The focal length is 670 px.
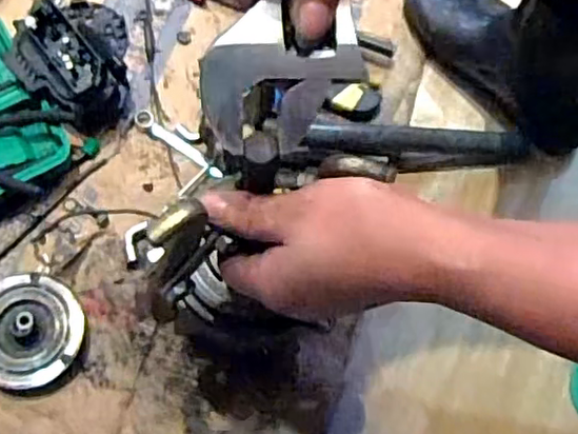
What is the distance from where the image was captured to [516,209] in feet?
2.287

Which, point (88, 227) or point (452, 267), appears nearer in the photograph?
point (452, 267)

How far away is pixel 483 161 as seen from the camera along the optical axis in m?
0.711

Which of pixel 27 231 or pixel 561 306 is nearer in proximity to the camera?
pixel 561 306

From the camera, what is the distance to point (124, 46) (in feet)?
2.336

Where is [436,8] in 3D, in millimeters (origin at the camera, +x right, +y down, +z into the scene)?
(154, -220, 721)

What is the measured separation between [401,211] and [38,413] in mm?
421

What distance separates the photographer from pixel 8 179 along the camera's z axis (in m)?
0.613

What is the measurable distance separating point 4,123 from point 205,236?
37.5 cm

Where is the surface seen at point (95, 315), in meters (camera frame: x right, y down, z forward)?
(-0.181, 0.092, 0.612)

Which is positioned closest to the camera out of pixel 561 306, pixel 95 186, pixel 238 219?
pixel 561 306

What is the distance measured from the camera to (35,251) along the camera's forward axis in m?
0.621

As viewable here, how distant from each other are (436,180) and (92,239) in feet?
1.149

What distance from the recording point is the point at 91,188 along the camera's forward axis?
2.137 ft

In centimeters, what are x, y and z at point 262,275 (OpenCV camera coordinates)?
(-1.4, 2.9, 33.7)

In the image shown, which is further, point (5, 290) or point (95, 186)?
point (95, 186)

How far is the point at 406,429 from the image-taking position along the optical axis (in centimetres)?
61.2

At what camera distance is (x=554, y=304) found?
29.3cm

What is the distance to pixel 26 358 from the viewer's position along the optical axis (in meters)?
0.566

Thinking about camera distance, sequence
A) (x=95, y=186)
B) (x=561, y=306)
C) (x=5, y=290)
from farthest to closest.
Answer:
(x=95, y=186), (x=5, y=290), (x=561, y=306)

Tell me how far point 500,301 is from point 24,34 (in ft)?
1.753

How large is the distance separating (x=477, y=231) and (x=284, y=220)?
0.286 ft
